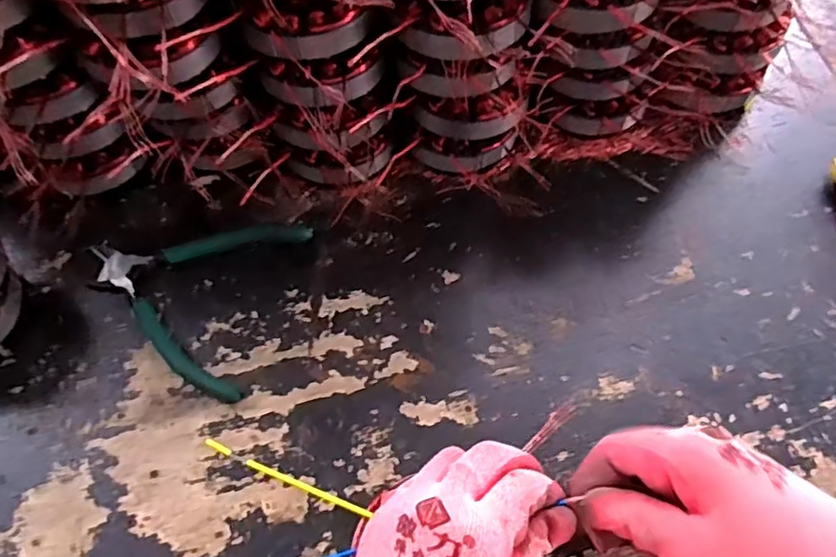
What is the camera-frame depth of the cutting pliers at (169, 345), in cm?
40.1
